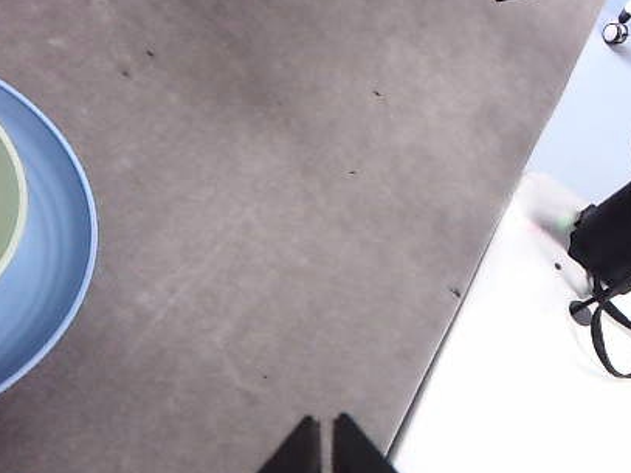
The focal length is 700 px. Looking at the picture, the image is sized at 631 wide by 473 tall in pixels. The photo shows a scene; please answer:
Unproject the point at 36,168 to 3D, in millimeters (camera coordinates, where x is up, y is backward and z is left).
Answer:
(33, -349, 136)

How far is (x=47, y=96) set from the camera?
402 millimetres

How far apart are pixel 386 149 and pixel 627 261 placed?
18.2 centimetres

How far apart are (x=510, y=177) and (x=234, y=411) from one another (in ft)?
0.974

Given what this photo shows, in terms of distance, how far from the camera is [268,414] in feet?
1.213

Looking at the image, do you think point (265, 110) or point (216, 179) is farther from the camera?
point (265, 110)

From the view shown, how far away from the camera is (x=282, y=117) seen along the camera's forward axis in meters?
0.473

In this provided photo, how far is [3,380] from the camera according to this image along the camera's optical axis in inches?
11.30

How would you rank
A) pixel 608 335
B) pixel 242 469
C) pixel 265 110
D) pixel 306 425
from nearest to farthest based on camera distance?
pixel 306 425 → pixel 242 469 → pixel 265 110 → pixel 608 335

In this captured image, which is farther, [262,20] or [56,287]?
[262,20]

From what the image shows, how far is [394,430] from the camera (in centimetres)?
39.6

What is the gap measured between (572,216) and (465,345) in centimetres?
17.1

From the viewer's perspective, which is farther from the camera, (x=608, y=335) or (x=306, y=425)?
(x=608, y=335)

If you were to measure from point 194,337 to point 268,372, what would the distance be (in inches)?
1.77

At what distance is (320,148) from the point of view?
1.555 ft

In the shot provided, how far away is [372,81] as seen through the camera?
528mm

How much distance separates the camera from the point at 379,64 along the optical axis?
54.0 cm

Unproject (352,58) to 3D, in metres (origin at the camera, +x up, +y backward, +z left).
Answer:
(0.133, -0.531, -0.028)

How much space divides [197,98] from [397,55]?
0.601 feet

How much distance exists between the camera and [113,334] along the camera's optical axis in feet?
1.167

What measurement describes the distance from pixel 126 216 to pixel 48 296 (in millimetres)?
79

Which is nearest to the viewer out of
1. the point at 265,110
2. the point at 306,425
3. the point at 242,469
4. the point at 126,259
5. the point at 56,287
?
the point at 306,425

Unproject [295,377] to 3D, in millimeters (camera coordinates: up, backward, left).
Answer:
(-78, -386, 11)
